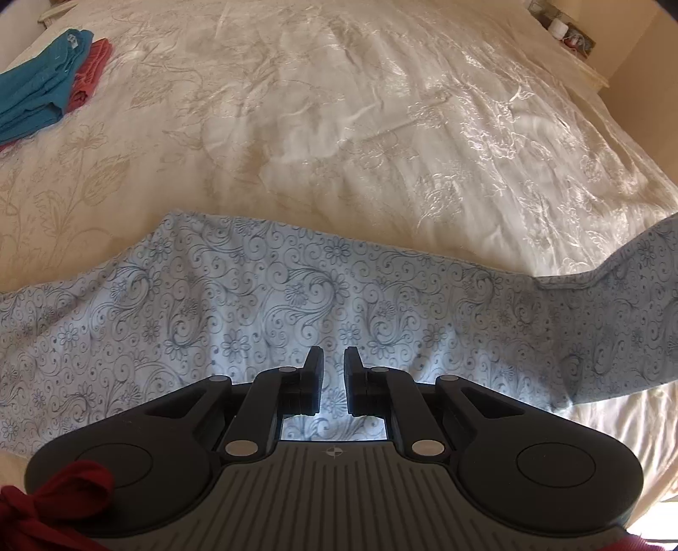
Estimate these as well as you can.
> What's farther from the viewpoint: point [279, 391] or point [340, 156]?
point [340, 156]
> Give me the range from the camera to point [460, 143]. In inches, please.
approximately 12.8 in
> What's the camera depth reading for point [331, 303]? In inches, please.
approximately 9.2 in
